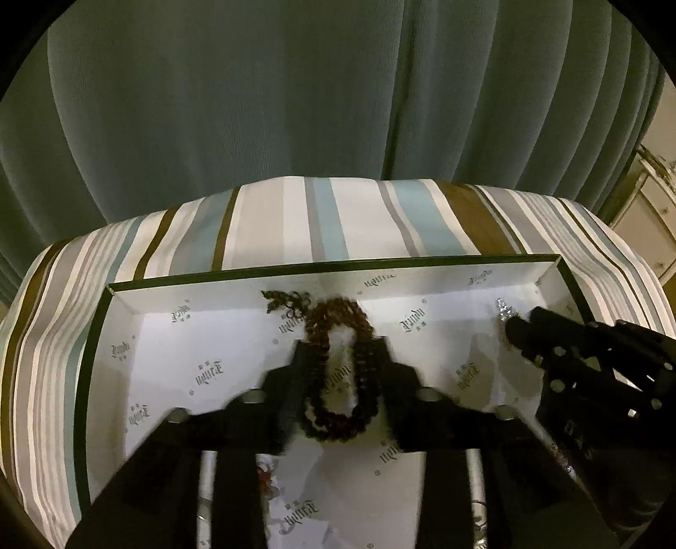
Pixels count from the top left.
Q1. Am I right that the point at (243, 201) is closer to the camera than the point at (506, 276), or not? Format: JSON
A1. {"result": false}

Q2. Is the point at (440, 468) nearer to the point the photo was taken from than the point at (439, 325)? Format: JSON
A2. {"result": true}

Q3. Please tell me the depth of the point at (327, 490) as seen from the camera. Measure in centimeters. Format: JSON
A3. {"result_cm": 9.5}

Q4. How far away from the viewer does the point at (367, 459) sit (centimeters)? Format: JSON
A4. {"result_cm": 10.6}

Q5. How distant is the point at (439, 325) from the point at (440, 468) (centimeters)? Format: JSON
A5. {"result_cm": 10.7}

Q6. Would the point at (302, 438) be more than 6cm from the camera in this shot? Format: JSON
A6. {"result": true}

